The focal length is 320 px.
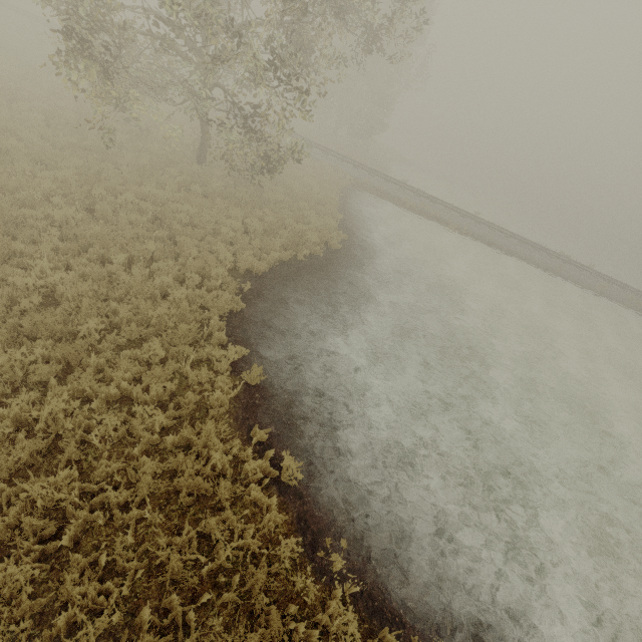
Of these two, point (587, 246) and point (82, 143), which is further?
point (587, 246)

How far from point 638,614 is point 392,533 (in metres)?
5.77

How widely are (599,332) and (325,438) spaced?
74.7 ft

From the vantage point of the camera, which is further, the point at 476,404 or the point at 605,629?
the point at 476,404

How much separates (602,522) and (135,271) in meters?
13.6

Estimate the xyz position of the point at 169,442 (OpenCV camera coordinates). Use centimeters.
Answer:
(-255, 204, 538)

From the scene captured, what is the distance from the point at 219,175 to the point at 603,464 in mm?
18528

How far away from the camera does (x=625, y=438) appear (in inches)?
463

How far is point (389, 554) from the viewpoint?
18.5 ft

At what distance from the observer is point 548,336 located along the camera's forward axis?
16.6 metres

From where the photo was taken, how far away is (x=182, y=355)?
692 cm

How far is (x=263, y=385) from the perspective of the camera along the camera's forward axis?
289 inches

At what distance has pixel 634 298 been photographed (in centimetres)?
2641

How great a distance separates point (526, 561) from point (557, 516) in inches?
79.0

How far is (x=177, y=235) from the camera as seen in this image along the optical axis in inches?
395

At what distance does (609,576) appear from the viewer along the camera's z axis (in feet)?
23.4

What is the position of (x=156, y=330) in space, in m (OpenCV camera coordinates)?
(-3.71, 0.22, 7.26)

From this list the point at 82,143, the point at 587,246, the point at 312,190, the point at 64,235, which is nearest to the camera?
the point at 64,235

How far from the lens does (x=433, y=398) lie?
9.41 meters

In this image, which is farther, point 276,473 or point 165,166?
point 165,166

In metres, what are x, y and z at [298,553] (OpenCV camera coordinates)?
(-0.36, 3.67, 5.07)

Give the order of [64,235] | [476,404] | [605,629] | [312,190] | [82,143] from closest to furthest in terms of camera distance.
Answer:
1. [605,629]
2. [64,235]
3. [476,404]
4. [82,143]
5. [312,190]
